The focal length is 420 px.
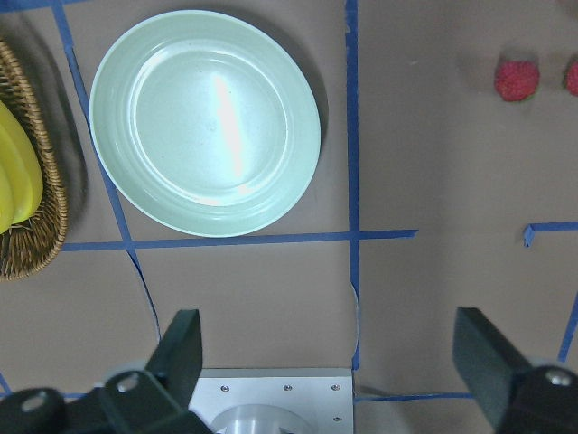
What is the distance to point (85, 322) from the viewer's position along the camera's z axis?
50.6cm

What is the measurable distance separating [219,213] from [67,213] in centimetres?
14.0

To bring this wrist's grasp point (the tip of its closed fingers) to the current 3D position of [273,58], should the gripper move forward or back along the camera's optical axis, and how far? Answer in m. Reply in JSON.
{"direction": "forward", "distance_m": 0.174}

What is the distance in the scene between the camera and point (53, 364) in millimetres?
545

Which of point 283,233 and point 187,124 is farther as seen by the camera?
point 283,233

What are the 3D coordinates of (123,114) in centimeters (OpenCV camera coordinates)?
(-15.0, -8.8, 36.7)

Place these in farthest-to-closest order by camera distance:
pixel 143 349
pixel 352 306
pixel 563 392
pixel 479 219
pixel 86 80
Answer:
1. pixel 143 349
2. pixel 352 306
3. pixel 479 219
4. pixel 86 80
5. pixel 563 392

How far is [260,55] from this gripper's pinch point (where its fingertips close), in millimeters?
245

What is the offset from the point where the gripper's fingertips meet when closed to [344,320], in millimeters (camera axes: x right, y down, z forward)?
(44, 80, 320)

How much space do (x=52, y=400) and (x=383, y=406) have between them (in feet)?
1.714

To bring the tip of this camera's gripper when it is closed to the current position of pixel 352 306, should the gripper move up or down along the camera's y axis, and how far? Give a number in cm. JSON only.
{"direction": "down", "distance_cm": 6.3}

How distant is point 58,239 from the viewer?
1.318 feet

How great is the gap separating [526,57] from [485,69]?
32mm

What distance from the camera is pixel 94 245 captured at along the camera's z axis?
451 mm

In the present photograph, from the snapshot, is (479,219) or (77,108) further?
(479,219)

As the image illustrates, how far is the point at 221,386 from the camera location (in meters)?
0.530

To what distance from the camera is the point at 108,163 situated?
1.238 feet

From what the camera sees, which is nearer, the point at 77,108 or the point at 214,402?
the point at 77,108

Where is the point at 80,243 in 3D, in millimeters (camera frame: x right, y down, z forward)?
(-230, 30, 451)

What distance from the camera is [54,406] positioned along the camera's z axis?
9.2 cm

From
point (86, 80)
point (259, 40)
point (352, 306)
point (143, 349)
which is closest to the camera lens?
point (259, 40)

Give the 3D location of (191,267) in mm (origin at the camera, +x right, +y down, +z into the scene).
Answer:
(-113, 55, 456)

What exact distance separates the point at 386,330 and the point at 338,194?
7.13 inches

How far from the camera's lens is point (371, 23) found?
1.092ft

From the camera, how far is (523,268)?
1.418ft

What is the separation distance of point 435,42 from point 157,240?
323mm

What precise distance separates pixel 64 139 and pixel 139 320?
22.3 centimetres
